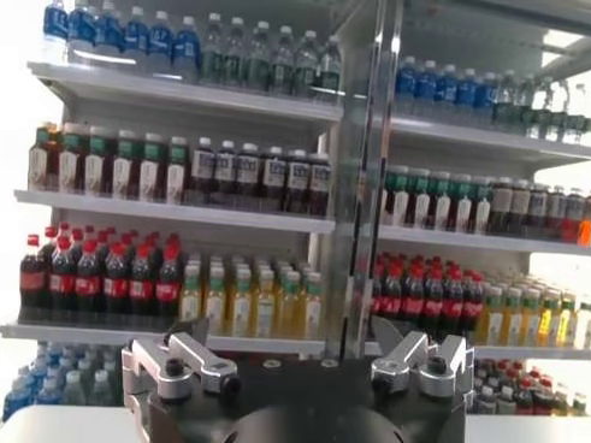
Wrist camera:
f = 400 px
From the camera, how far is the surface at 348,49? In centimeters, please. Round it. The surface at 348,49 sits about 126 cm away.
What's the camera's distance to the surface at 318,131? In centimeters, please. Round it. It's about 136 cm away.
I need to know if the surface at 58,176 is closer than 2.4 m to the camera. Yes.
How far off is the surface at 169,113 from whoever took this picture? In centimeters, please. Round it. Estimated at 136 cm.
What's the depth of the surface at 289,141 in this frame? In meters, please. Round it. The depth is 1.43 m.
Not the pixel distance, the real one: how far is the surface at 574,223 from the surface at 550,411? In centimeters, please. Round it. roughly 64 cm
